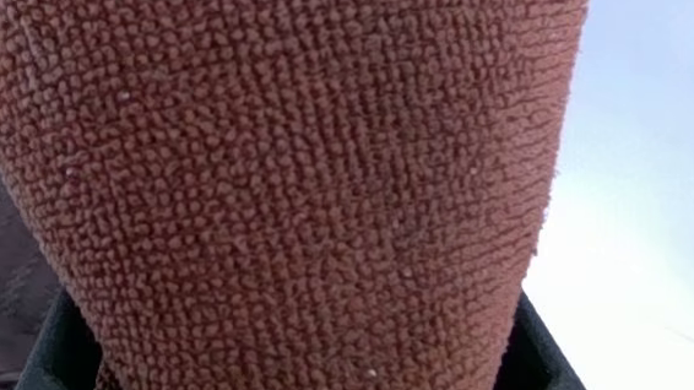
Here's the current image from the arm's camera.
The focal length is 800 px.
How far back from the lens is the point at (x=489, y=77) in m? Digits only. 0.07
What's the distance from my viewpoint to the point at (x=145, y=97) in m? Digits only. 0.06
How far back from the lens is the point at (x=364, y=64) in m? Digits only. 0.06
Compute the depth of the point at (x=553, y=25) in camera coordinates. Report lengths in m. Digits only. 0.07
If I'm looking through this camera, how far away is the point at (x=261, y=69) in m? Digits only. 0.06
